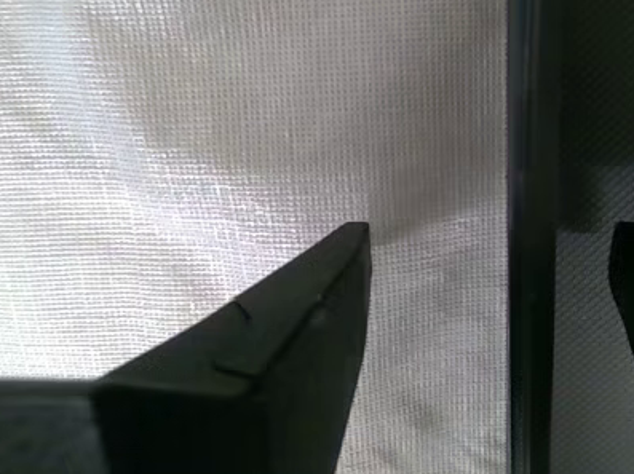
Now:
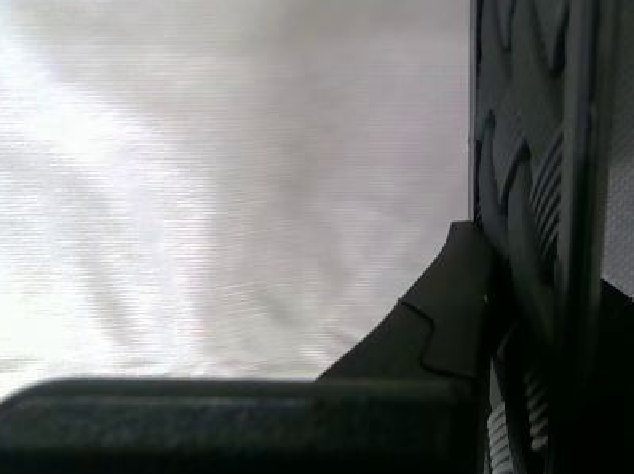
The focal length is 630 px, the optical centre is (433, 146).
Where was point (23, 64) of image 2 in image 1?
[107, 125]
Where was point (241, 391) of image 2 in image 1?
on the gripper
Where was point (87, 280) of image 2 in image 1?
hidden
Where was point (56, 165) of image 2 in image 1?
[149, 247]
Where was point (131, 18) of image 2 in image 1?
[239, 64]
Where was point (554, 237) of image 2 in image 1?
on the gripper
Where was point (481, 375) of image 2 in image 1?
on the gripper
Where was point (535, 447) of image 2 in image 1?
on the gripper
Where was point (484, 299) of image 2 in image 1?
on the gripper
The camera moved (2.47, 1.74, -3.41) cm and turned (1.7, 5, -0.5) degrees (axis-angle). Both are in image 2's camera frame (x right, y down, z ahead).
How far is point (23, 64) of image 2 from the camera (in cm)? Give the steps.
Match in image 1: (107, 125)
Lens distortion: small
Without the rotation = (107, 125) rotated by (-1.7, -5, 0.5) degrees = (34, 140)
Disparity in y = 140 - 64 = 76 px
Pixels from centre = 140 - 146 = -6 px
Depth = (focal length * move down - pixels from centre * move ahead) / disparity = (630 * 1.74 - (-6) * (-3.41)) / 76 = (1096.2 - 20.46) / 76 = 1075.74 / 76 = 14.2 cm
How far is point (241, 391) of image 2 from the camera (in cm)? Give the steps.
Match in image 1: it moves with the camera, so can't triangulate
Estimated depth ≈ 3.4 cm
